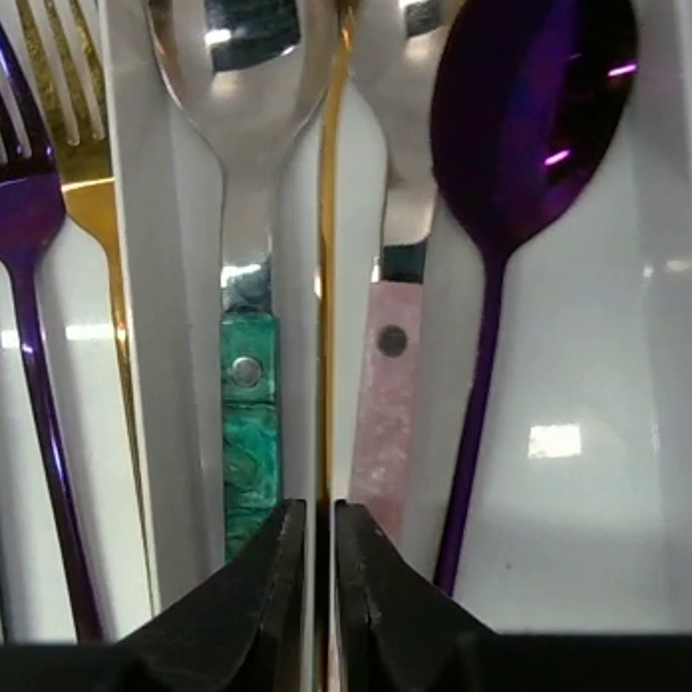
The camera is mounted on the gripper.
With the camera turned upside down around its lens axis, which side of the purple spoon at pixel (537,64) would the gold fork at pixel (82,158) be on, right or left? right
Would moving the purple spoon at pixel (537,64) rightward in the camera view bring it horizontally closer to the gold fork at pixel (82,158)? no
